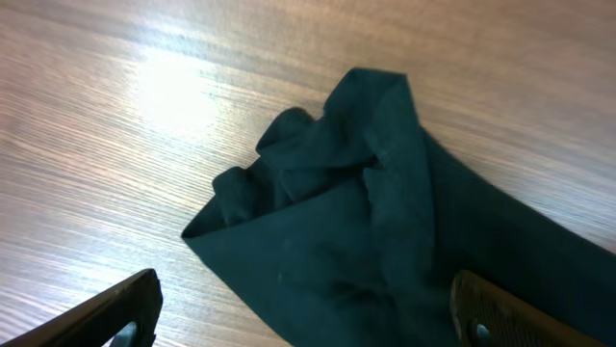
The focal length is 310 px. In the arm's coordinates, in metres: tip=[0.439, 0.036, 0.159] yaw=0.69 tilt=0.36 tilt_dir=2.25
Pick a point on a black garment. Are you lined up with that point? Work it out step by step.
Black garment: at (337, 231)
Where the gripper would land: (306, 194)
Gap right in the picture ~ 0.028 m
Gap up in the picture ~ -0.032 m
Picture right, in the arm's axes = (cos(yaw), sin(yaw)) = (cos(0.69), sin(0.69)) = (0.771, 0.637)
Picture up, in the arm's axes = (-sin(yaw), cos(yaw)) = (-0.637, 0.771)
Move = gap right * picture right + gap up * picture up = 0.028 * (0.771, 0.637) + (-0.032) * (-0.637, 0.771) = (0.042, -0.007) m
Target = tip + move = (0.439, 0.036) + (0.042, -0.007) = (0.481, 0.029) m
Length of the move = sqrt(0.042**2 + (-0.007)**2) = 0.043 m
Lined up (within 0.02 m)? 0.043 >= 0.02, so no
